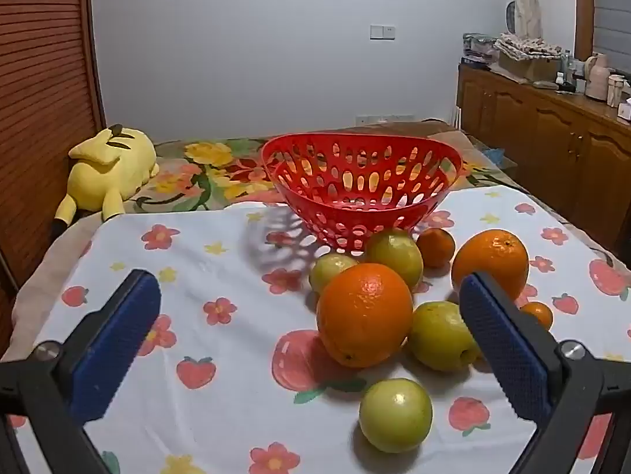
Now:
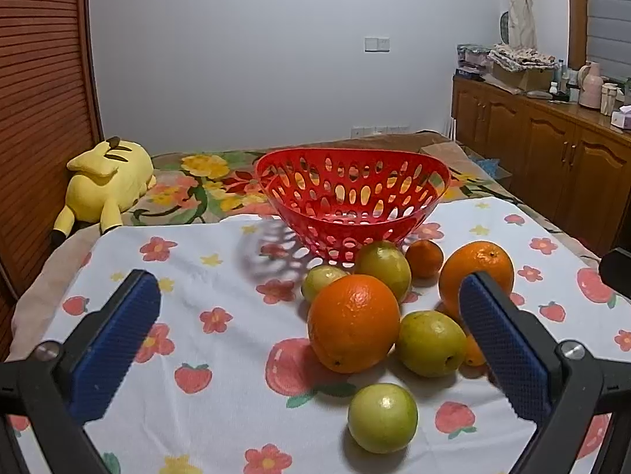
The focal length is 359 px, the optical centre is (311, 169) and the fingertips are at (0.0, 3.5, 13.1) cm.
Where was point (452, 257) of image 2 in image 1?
[466, 246]
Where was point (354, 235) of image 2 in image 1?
[363, 223]
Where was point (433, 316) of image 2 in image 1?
[447, 307]
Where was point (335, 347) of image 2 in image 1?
[346, 341]
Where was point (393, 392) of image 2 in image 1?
[407, 388]
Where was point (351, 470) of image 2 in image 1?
[362, 470]
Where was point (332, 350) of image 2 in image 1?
[342, 343]
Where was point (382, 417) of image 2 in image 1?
[394, 414]
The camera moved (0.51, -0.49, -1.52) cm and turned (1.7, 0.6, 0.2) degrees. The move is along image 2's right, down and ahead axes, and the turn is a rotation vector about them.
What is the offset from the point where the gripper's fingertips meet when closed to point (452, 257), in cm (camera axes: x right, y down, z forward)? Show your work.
In image 1: (466, 246)
Lens distortion: too large to triangulate
Depth by eye ~ 32.7 cm
Right of the camera ~ 13.9 cm
Down from the camera ~ 8.7 cm
Offset = (right, down, depth) - fingertips = (13.9, 8.7, 32.7) - (0.0, 3.5, 13.1) = (13.9, 5.2, 19.6) cm
Between the fingers? no
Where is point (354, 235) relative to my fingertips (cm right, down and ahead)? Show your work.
In image 1: (363, 223)
Lens distortion: small
Corrected for the turn = (363, 223) rotated by (-1.7, -0.6, -0.2) degrees = (360, 234)
Parallax in x = 360 - 354 = 6 px, too small to triangulate
Depth by eye ~ 36.6 cm
Right of the camera ~ 4.4 cm
Down from the camera ~ 6.9 cm
Offset = (right, down, depth) - fingertips = (4.4, 6.9, 36.6) - (0.0, 3.5, 13.1) = (4.4, 3.4, 23.5) cm
Between the fingers? no
